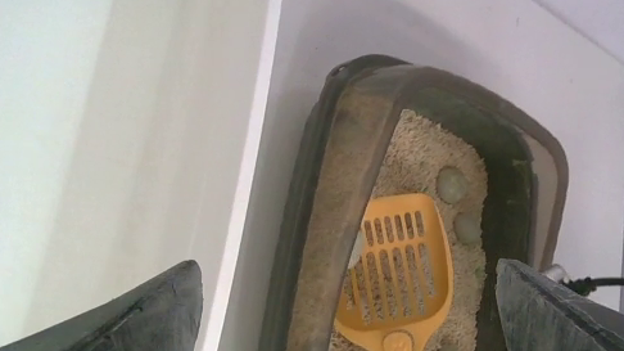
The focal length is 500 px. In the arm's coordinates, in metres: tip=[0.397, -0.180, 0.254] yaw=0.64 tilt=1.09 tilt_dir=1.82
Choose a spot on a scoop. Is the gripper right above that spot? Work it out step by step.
Scoop: pixel (397, 270)
Going straight down, the gripper lands at: (147, 266)
Error right in the image: about 0.173 m
Error up in the image: about -0.005 m
Image right, in the arm's axes = (cos(yaw), sin(yaw)) = (cos(0.64), sin(0.64)) = (0.802, 0.597)
Image up, in the arm's axes = (-sin(yaw), cos(yaw)) = (-0.597, 0.802)
Move = error right * image right + error up * image up = 0.173 * (0.802, 0.597) + (-0.005) * (-0.597, 0.802) = (0.142, 0.099) m
Target = tip + move = (0.397, -0.180) + (0.142, 0.099) = (0.539, -0.081) m
Distance to move = sqrt(0.142^2 + 0.099^2) = 0.173 m
Lined up (within 0.02 m)? 0.173 >= 0.02, so no
